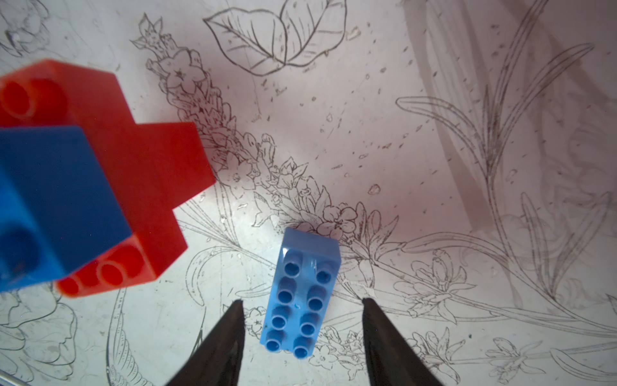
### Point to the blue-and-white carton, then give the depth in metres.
I'd need a view that shows the blue-and-white carton, and this one doesn't.

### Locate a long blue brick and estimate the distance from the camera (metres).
(301, 298), 0.114 m

